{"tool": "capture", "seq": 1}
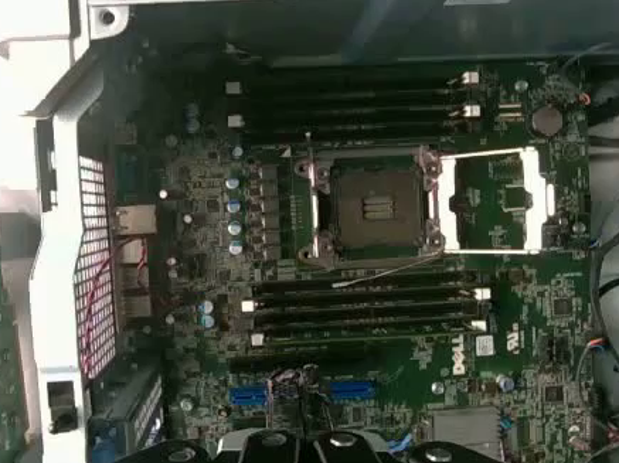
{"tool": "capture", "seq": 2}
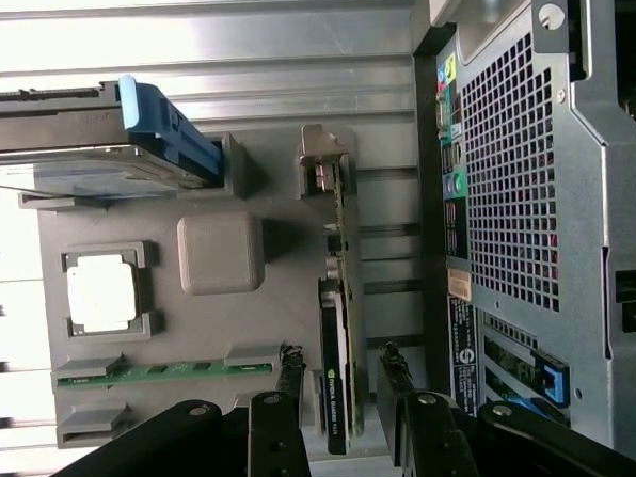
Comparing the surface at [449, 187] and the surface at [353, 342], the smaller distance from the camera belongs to the surface at [353, 342].
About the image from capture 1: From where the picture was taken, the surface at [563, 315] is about 0.379m away.
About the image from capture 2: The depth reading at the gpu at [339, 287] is 0.218m.
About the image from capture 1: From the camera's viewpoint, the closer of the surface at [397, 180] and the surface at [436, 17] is the surface at [436, 17].
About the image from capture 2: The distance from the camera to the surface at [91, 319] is 0.271m.
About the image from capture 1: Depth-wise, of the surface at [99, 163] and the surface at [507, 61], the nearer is the surface at [99, 163].
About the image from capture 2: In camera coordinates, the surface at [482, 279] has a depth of 0.225m.
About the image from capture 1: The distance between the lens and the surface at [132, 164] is 0.344m.
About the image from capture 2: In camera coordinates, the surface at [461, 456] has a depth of 0.081m.
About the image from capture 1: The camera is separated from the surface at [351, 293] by 0.362m.
